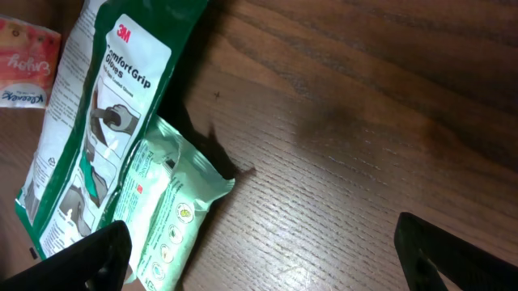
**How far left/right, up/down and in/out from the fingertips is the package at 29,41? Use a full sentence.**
Along the gripper's own axes, the package at 29,41 is offset from the fingertips by 7.5 inches to the left, 2.3 inches up and 6.3 inches forward.

